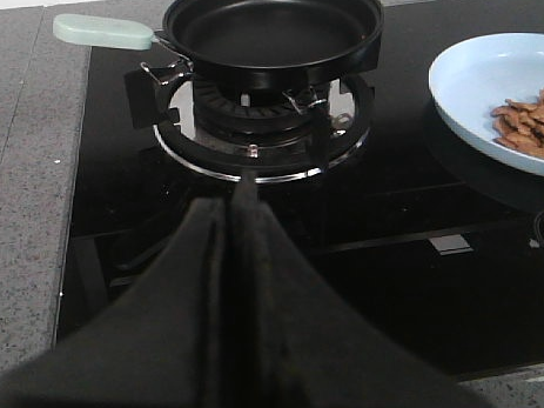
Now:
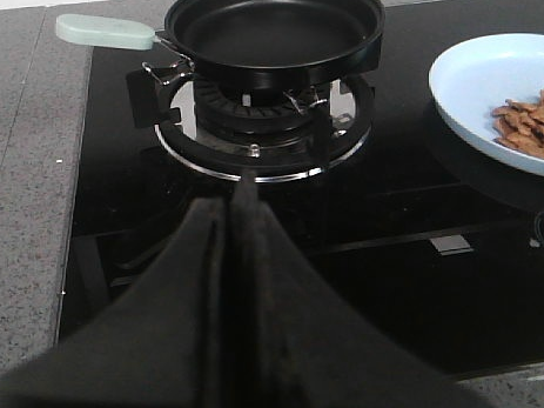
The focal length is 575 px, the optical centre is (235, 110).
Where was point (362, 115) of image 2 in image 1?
[361, 115]
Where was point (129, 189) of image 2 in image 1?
[128, 190]
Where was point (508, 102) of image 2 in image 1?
[507, 102]
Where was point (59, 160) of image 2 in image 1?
[57, 160]
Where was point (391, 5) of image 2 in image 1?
[390, 4]
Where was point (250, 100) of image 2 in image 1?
[249, 100]
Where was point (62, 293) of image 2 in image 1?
[60, 294]
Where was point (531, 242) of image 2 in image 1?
[531, 243]
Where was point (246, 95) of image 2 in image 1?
[244, 95]
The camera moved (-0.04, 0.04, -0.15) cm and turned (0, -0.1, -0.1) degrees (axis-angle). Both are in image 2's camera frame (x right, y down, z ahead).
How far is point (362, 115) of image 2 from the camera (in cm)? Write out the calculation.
Match in image 1: (361, 115)
Lens distortion: small
Corrected for the turn = (361, 115) rotated by (0, 0.1, 0.1) degrees = (362, 115)
Disparity in x = 362 − 362 = 0 px, too small to triangulate
Depth ≈ 45.2 cm
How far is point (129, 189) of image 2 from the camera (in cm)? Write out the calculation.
Match in image 1: (128, 190)
Lens distortion: small
Corrected for the turn = (128, 190) rotated by (0, 0.1, 0.1) degrees = (129, 190)
Disparity in y = 190 − 189 = 1 px, too small to triangulate
Depth ≈ 41.4 cm
